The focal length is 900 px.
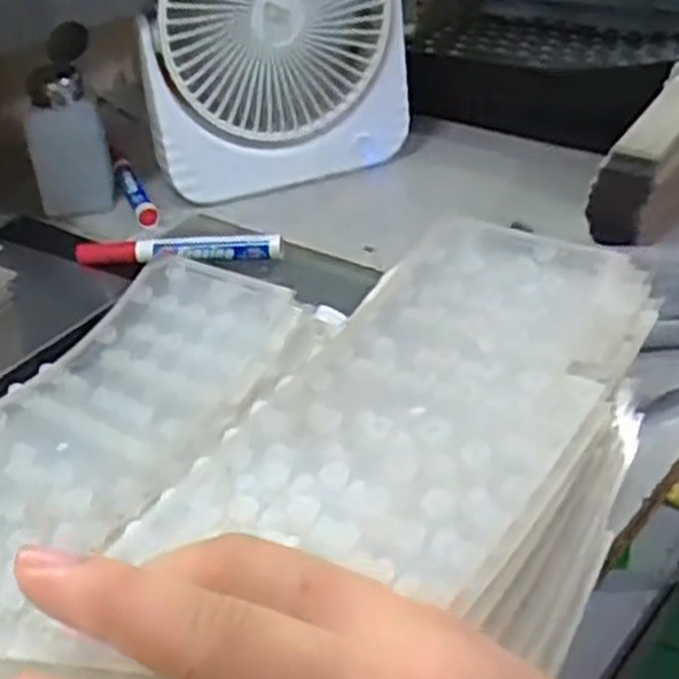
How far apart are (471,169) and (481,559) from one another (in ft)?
1.647

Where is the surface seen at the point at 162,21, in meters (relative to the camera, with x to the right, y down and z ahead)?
(-0.121, -0.217, 0.619)

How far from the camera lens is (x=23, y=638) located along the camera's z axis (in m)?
0.293

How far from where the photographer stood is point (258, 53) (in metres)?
0.661

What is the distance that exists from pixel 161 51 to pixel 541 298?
1.174 feet

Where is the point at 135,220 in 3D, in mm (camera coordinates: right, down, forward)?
(-154, -90, 677)

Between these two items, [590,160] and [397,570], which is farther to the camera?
[590,160]

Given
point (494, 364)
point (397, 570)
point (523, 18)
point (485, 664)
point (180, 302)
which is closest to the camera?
point (485, 664)

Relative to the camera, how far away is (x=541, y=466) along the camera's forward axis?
32.4cm

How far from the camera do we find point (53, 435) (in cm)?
39.0

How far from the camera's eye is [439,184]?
0.713 m

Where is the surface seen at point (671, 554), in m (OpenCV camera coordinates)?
(0.226, 0.148, 0.634)

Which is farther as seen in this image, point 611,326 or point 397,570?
point 611,326

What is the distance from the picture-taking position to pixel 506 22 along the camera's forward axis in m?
0.866

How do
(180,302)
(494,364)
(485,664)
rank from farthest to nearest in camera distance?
(180,302) > (494,364) > (485,664)

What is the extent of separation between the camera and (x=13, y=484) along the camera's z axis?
36.4 centimetres

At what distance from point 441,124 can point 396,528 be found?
56.2 centimetres

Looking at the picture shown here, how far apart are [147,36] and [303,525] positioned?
0.437 meters

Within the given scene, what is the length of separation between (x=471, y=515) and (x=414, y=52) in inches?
22.76

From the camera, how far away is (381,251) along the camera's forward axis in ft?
2.031

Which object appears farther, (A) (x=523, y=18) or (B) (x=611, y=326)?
(A) (x=523, y=18)

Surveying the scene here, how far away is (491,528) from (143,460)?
152 millimetres

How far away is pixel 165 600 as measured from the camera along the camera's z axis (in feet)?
0.549
